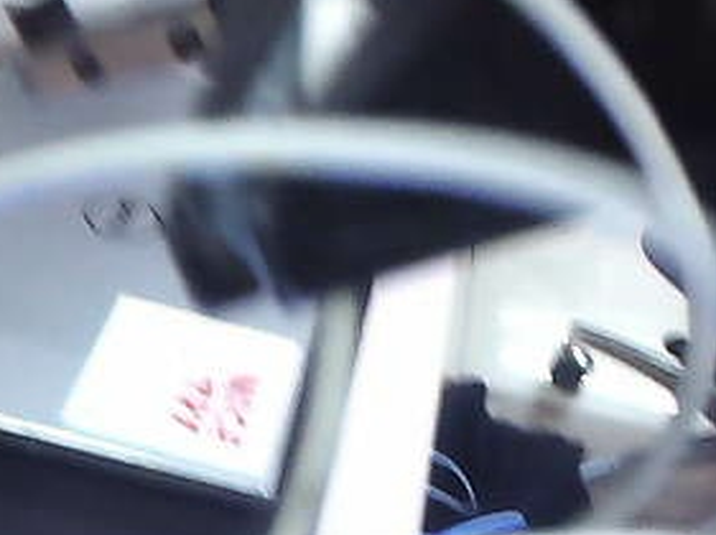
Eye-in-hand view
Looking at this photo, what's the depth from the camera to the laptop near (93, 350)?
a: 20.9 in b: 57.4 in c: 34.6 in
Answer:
a: 20.9 in
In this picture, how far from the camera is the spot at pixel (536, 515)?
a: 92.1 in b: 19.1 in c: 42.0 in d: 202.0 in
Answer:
c: 42.0 in
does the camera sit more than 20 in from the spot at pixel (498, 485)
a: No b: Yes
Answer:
b: Yes
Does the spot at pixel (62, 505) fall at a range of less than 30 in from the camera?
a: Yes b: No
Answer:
a: Yes
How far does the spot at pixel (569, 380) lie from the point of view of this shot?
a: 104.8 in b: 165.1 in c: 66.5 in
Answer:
c: 66.5 in
